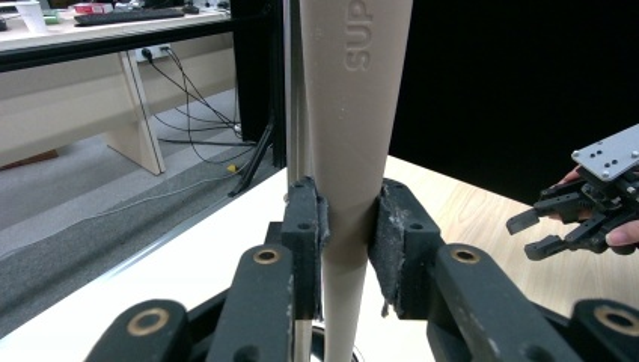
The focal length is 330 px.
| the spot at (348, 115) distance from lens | 0.08 metres |
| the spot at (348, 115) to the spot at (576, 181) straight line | 0.45 metres |
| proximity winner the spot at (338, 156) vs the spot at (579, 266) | The spot at (338, 156) |
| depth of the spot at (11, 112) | 1.16 metres |
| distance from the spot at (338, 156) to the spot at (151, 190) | 1.76 metres |
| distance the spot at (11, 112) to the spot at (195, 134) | 0.99 metres |
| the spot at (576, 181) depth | 0.40 metres |
